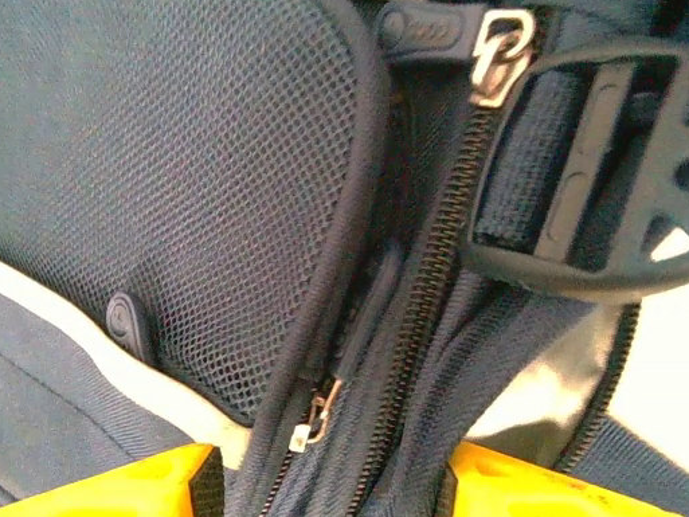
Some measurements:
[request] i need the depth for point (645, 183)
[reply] about 0.066 m
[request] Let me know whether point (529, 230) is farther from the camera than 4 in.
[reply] no
